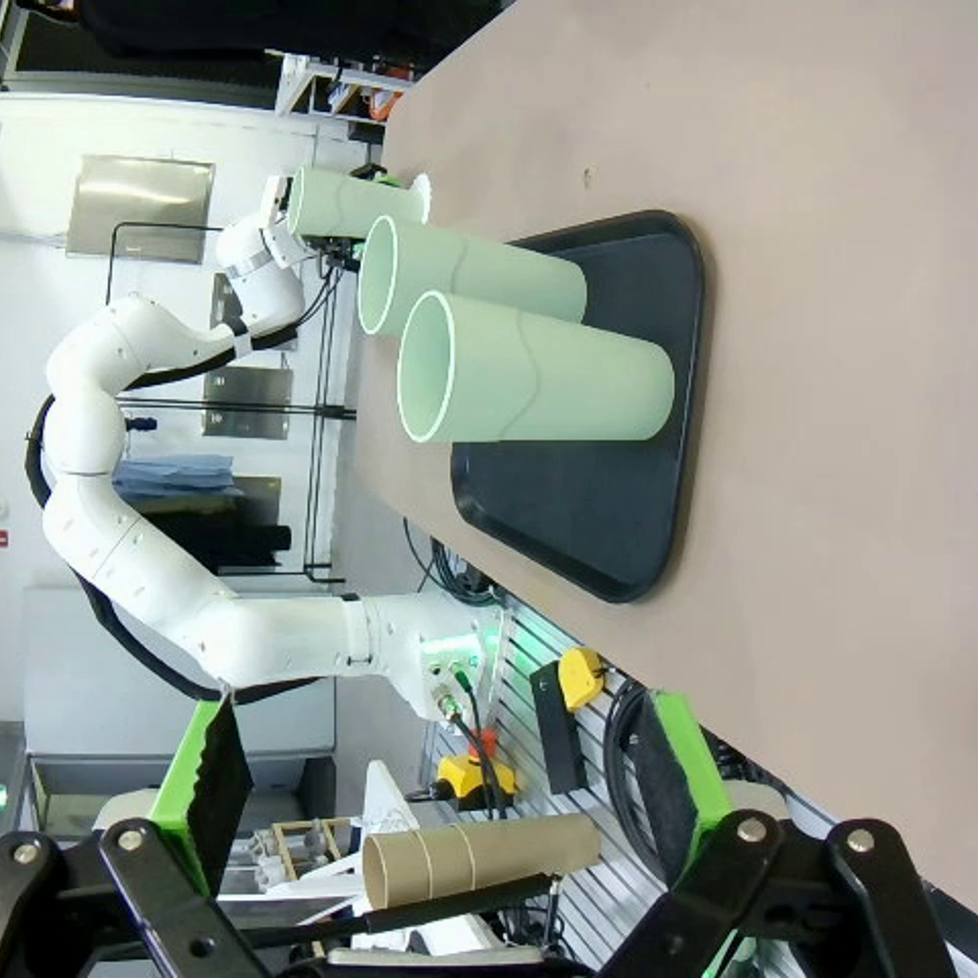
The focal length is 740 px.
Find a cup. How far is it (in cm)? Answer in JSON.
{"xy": [492, 371], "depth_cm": 38.6}
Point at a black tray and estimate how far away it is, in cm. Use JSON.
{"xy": [587, 508], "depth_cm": 53.6}
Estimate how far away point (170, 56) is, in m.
2.162
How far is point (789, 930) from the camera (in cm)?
9.2
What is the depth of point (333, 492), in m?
4.475
